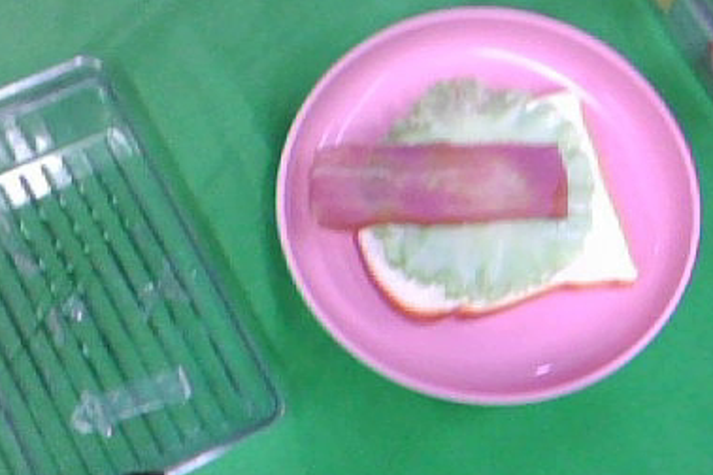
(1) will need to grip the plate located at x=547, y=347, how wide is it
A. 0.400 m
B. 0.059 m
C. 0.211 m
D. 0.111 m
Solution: C. 0.211 m
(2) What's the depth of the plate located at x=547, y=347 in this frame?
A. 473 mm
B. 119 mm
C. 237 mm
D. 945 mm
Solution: A. 473 mm
